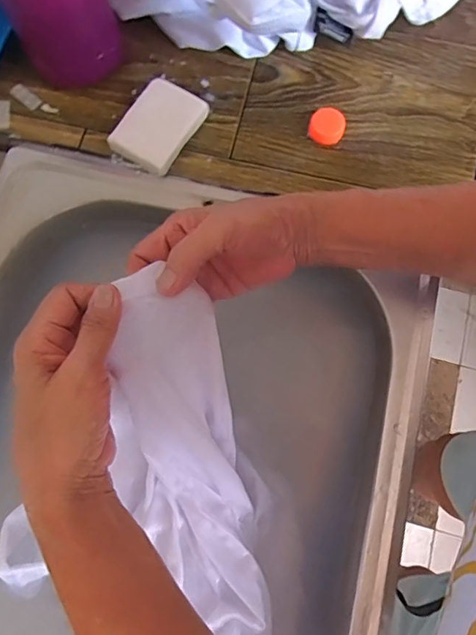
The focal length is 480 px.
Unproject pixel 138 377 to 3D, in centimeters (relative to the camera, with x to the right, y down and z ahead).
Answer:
(-6.4, 3.9, 30.7)

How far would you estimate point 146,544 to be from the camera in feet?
0.898

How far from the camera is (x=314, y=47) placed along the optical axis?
459mm

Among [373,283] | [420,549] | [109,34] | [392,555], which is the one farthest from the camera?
[420,549]

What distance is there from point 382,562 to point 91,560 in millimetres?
216

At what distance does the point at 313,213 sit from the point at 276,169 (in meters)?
0.130

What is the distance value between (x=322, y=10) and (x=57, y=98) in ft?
0.854

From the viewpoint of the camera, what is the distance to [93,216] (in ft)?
1.430

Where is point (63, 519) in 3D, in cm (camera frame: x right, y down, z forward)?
(-8.8, 10.2, 24.1)

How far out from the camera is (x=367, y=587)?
34.8cm

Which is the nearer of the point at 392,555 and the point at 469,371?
the point at 392,555

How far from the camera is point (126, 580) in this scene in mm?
245

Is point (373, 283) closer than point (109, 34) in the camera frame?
Yes

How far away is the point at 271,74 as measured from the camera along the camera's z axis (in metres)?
0.462

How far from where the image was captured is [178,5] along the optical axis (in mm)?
447

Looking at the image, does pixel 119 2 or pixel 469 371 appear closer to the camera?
pixel 119 2

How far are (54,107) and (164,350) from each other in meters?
0.285

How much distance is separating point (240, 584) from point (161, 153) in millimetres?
366

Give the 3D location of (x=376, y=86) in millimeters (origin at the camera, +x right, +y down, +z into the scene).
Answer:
(132, -219, 453)

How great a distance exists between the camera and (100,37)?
1.450 ft

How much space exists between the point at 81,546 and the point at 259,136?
0.363 m

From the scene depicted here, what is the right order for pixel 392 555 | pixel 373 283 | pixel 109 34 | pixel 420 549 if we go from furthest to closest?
1. pixel 420 549
2. pixel 109 34
3. pixel 373 283
4. pixel 392 555

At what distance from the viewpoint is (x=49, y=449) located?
0.806ft
